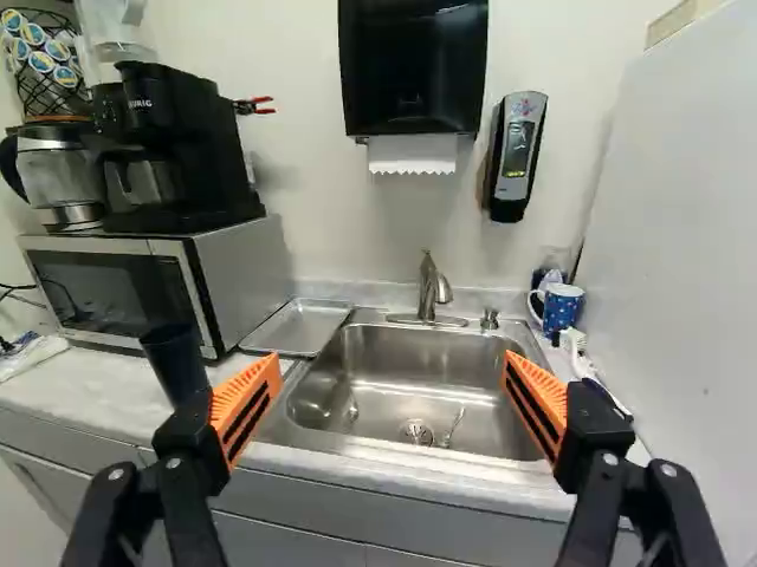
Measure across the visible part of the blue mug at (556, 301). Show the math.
Real span ≈ 12.5 cm
Opposite edges: (548, 284), (569, 326)
Span in pixels = √((569 - 548)² + (326 - 284)²) = 47 px
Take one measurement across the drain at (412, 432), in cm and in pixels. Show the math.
Real span ≈ 9.1 cm
Opposite edges: (400, 432), (433, 432)
Span in pixels = 433 - 400 = 33 px
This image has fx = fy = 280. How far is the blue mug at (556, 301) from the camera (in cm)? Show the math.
Depth = focal length · real span / span in pixels = 280 · 12.5 / 47 = 74.5 cm
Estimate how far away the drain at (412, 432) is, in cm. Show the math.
Depth = focal length · real span / span in pixels = 280 · 9.1 / 33 = 77.2 cm
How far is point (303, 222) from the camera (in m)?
0.966
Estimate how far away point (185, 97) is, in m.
0.578
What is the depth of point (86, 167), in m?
0.665
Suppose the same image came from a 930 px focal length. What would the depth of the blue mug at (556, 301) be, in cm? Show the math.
Depth = focal length · real span / span in pixels = 930 · 12.5 / 47 = 247.3 cm
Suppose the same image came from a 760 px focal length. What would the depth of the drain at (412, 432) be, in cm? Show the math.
Depth = focal length · real span / span in pixels = 760 · 9.1 / 33 = 209.6 cm
